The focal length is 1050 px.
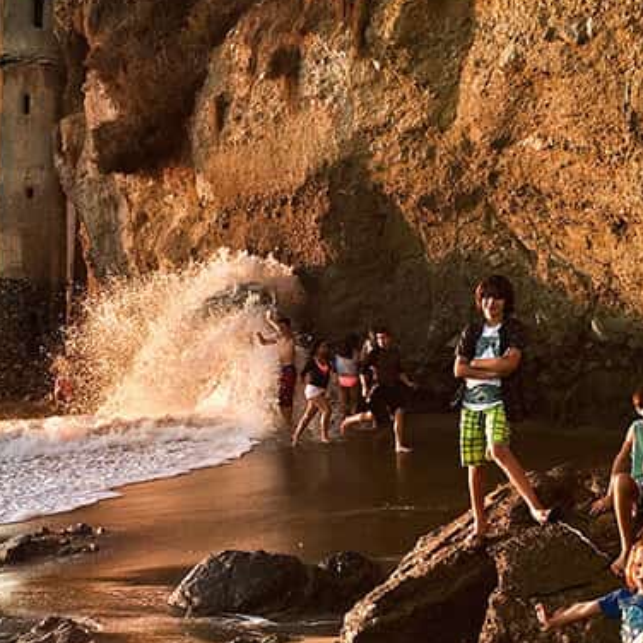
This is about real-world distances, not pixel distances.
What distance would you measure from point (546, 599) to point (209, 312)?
15.7 meters

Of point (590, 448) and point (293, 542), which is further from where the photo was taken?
point (590, 448)

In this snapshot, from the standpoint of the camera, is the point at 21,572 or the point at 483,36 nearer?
the point at 21,572

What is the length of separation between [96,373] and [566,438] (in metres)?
13.2

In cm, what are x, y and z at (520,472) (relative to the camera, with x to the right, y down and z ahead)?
(94, 72, 504)

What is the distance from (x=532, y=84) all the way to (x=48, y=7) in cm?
2129

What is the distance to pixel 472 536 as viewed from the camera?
482cm

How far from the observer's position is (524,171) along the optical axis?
15074 millimetres

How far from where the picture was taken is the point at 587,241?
572 inches

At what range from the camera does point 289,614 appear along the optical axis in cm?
590

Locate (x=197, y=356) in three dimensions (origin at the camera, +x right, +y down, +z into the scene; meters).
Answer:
(-2.29, 0.65, 19.22)

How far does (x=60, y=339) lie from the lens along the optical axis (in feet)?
97.0

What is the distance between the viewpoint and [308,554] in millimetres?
7474

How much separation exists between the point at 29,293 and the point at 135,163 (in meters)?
8.39

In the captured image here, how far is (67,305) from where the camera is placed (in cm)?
2990

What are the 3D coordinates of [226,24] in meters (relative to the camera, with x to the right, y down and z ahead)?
(-2.02, -6.26, 22.37)

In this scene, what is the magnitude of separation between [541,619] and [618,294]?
10935mm

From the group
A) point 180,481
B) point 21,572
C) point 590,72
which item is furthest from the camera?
point 590,72

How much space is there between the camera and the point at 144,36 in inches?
941

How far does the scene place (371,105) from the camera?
58.0ft

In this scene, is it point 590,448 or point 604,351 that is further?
point 604,351

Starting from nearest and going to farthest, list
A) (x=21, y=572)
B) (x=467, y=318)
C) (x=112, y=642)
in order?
(x=112, y=642) < (x=21, y=572) < (x=467, y=318)

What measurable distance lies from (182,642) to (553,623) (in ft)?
7.26
